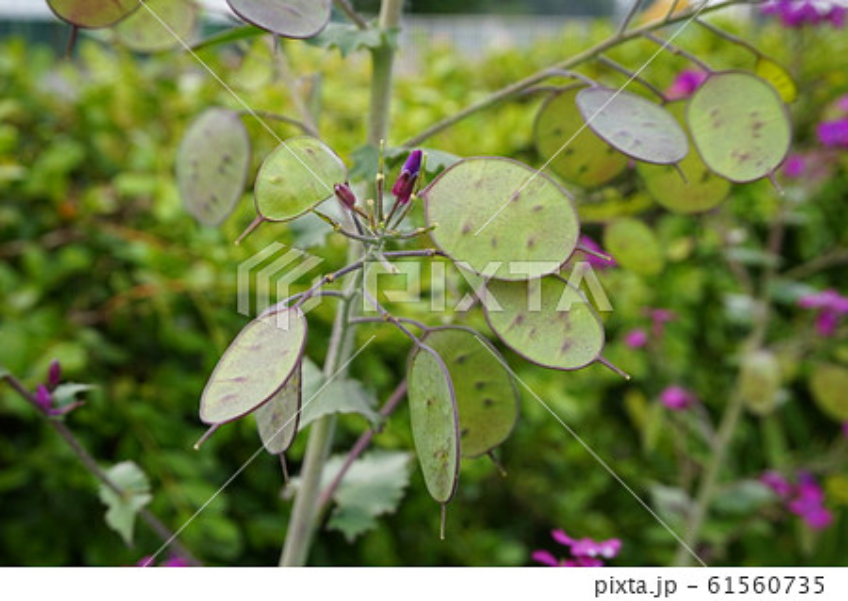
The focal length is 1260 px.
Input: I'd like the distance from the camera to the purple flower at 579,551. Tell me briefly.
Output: The purple flower at 579,551 is at a depth of 40.5cm.
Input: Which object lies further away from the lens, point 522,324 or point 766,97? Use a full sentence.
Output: Of point 522,324 and point 766,97, the more distant from the viewpoint is point 766,97.
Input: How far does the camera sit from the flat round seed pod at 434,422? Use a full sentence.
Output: The camera is separated from the flat round seed pod at 434,422 by 31.9cm.
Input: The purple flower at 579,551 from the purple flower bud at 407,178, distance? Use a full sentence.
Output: The 3D distance between the purple flower at 579,551 and the purple flower bud at 407,178 comes to 14.2cm.
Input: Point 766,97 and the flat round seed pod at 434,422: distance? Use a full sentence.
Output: From point 766,97 to the flat round seed pod at 434,422 it is 15.2cm.
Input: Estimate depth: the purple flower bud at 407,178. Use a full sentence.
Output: Measured from the camera, the purple flower bud at 407,178 is 33.9cm away.
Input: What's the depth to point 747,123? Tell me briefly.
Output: The estimated depth of point 747,123 from the camera is 38.1cm.
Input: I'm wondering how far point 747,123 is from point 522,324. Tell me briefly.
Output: distance from point 522,324 to point 747,123 is roughly 10.5cm
